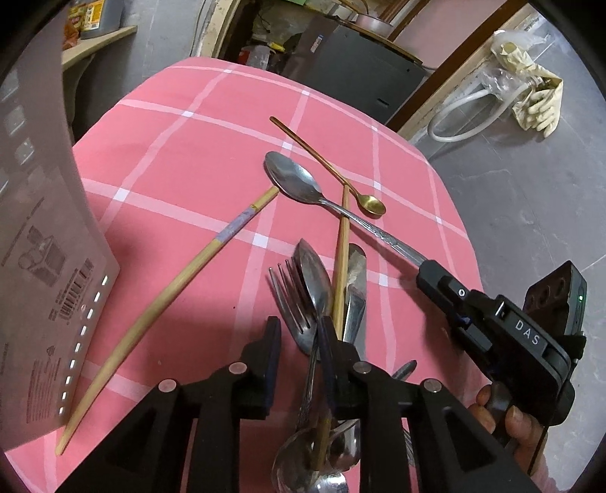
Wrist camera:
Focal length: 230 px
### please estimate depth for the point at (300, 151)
The depth is 200 mm.

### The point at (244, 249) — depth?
Depth: 141 mm.

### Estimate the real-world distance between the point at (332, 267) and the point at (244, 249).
roughly 62 mm

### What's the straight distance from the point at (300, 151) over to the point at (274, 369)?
~187 mm

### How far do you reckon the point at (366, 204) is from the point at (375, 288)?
80 mm

